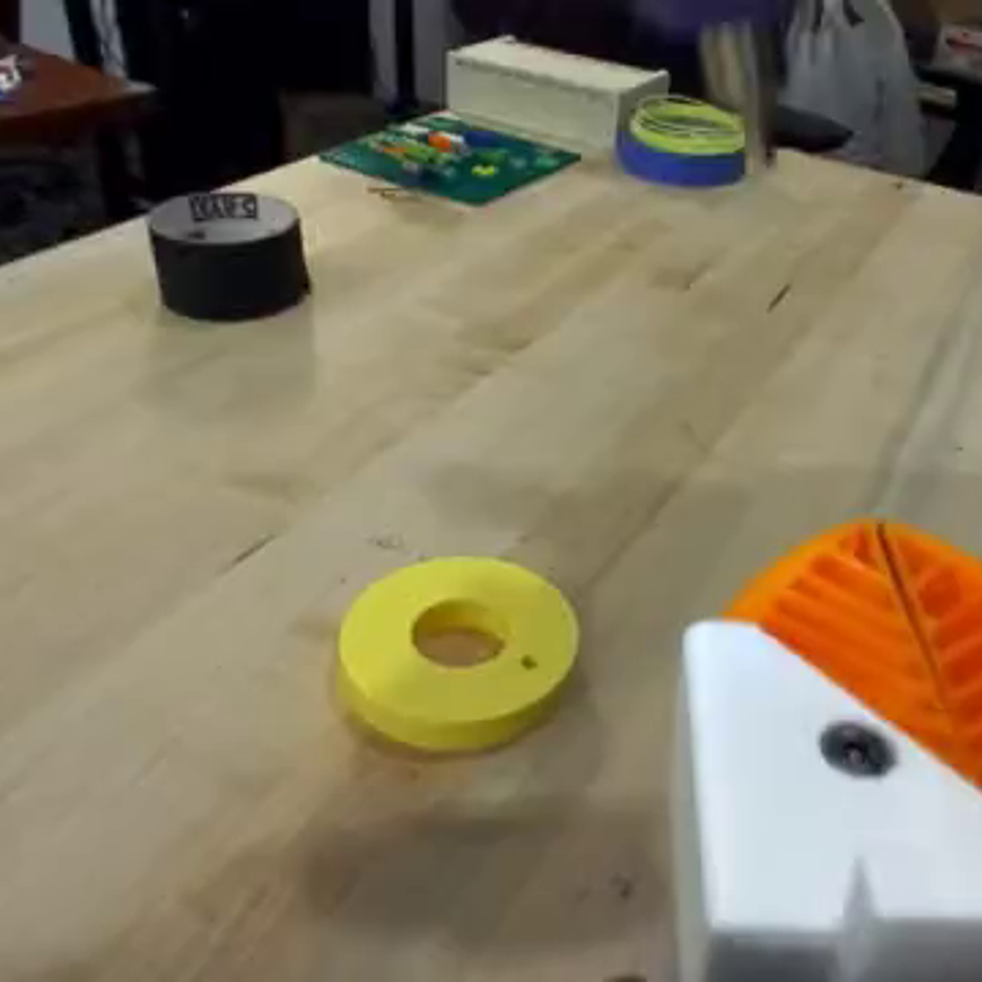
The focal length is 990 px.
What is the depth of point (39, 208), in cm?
270.4
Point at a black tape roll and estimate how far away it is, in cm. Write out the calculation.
Position in the image: (230, 252)
Opposite edges: (154, 265), (302, 244)
Size in pixels = √((302 − 154)² + (265 − 244)²) = 149 px
Physical size ≈ 8.2 cm
Depth = focal length × physical size / size in pixels = 990 × 8.2 / 149 = 54.5 cm
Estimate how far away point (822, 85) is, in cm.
154.9
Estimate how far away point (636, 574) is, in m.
0.431
